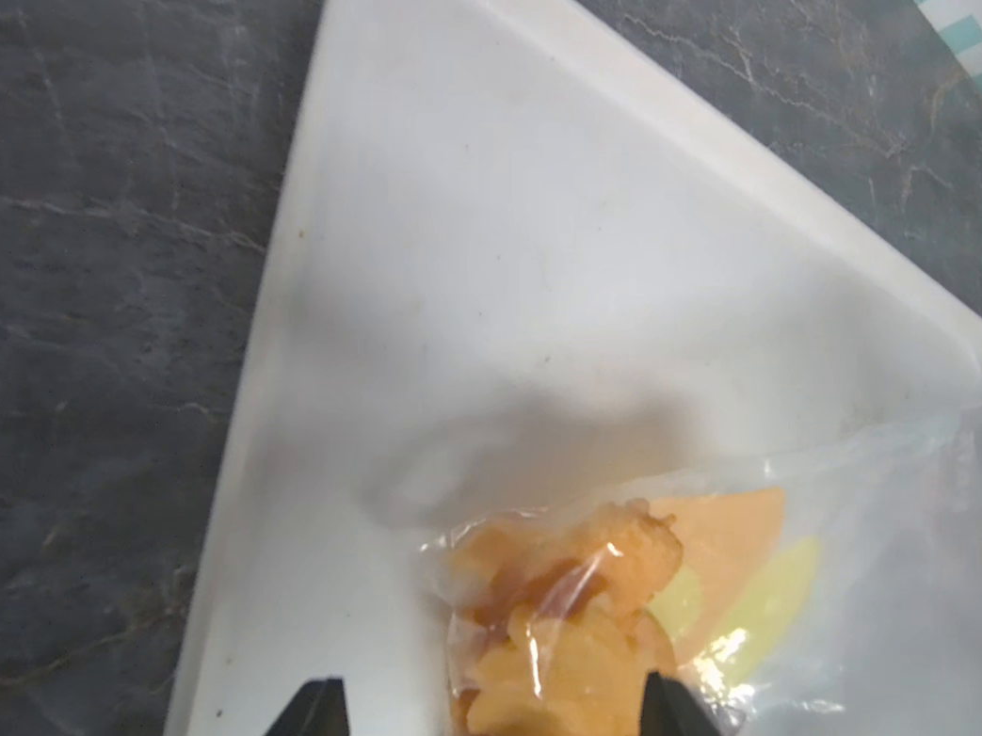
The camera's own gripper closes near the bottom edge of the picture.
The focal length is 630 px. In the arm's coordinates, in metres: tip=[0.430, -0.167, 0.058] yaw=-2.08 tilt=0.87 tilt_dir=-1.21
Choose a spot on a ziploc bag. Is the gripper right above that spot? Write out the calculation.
Ziploc bag: at (808, 594)
Where the gripper would land: (371, 657)
Error right in the image: about 0.170 m
Error up in the image: about -0.008 m, ignoring height (the point only appears above the landing spot because of the viewpoint)
Image right, in the arm's axes = (cos(yaw), sin(yaw)) = (cos(-2.08), sin(-2.08)) = (-0.487, -0.873)
Image up, in the arm's axes = (-sin(yaw), cos(yaw)) = (0.873, -0.487)
Move = error right * image right + error up * image up = 0.170 * (-0.487, -0.873) + (-0.008) * (0.873, -0.487) = (-0.090, -0.145) m
New position = tip + move = (0.430, -0.167) + (-0.090, -0.145) = (0.340, -0.312) m
Distance to move = sqrt((-0.090)^2 + (-0.145)^2) = 0.171 m
Lined up (within 0.02 m)? 0.171 >= 0.02, so no
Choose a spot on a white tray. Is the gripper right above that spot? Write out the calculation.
White tray: at (569, 299)
Where the gripper would land: (371, 657)
Error right in the image: about 0.054 m
Error up in the image: about 0.075 m
Image right, in the arm's axes = (cos(yaw), sin(yaw)) = (cos(-2.08), sin(-2.08)) = (-0.487, -0.873)
Image up, in the arm's axes = (-sin(yaw), cos(yaw)) = (0.873, -0.487)
Move = error right * image right + error up * image up = 0.054 * (-0.487, -0.873) + 0.075 * (0.873, -0.487) = (0.039, -0.084) m
New position = tip + move = (0.430, -0.167) + (0.039, -0.084) = (0.469, -0.251) m
Distance to move = sqrt(0.039^2 + (-0.084)^2) = 0.093 m
Lined up (within 0.02 m)? 0.093 >= 0.02, so no
